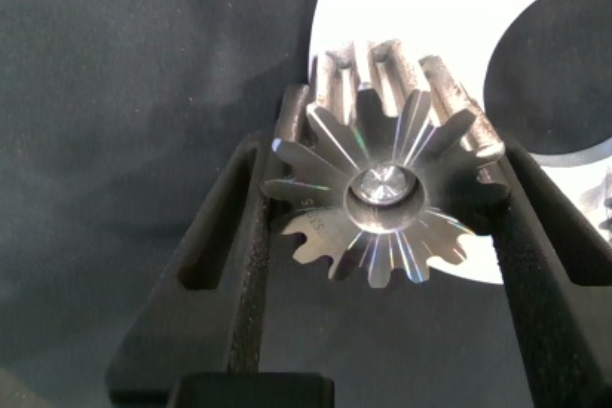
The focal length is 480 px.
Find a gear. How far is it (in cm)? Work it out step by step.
Pixel: (381, 186)
Endpoints: (374, 285), (394, 41)
Apparent size = sqrt((394 - 374)^2 + (285 - 41)^2) = 245 px
True size: about 5.7 cm
Distance from the camera = focal length * true size / apparent size = 480 * 5.7 / 245 = 11.2 cm
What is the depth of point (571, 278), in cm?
8.7
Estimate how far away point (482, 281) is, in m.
0.16
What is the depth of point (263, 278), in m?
0.10
